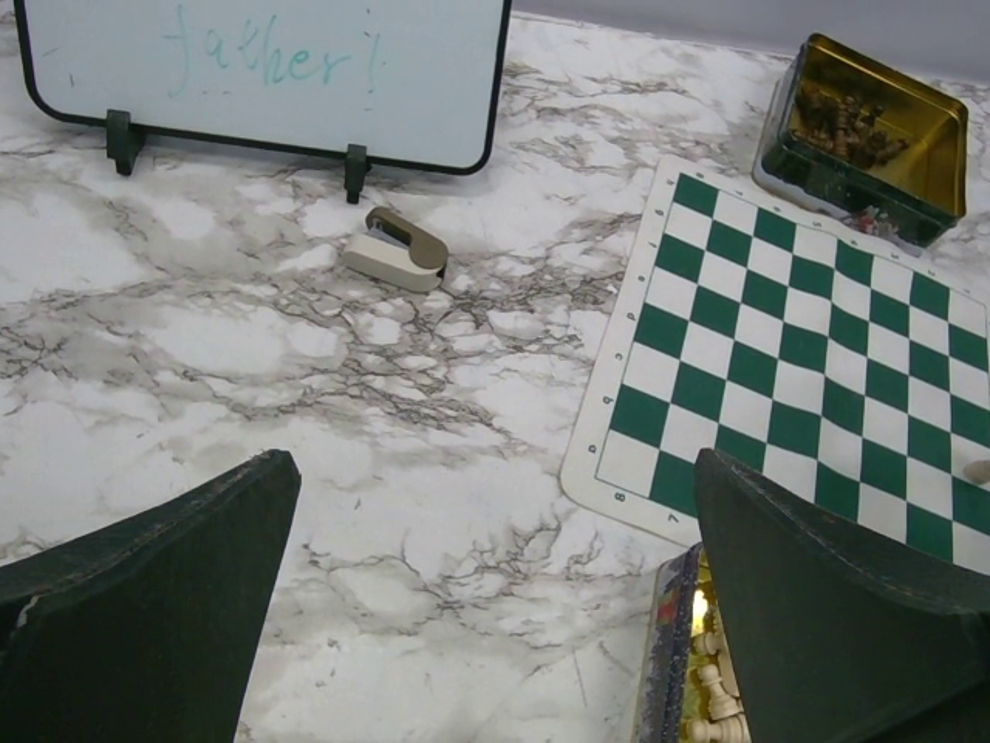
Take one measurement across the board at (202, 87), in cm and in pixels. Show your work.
True size ≈ 29.9 cm
Edges: (28, 87), (498, 87)
Size in pixels = 498 - 28 = 470 px
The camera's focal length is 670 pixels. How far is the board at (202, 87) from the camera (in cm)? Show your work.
Distance = focal length * true size / size in pixels = 670 * 29.9 / 470 = 42.6 cm
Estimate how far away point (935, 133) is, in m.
0.65
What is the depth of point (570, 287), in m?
0.49
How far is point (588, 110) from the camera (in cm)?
58.3
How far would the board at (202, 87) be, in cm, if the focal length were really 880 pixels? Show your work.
Distance = focal length * true size / size in pixels = 880 * 29.9 / 470 = 56.0 cm
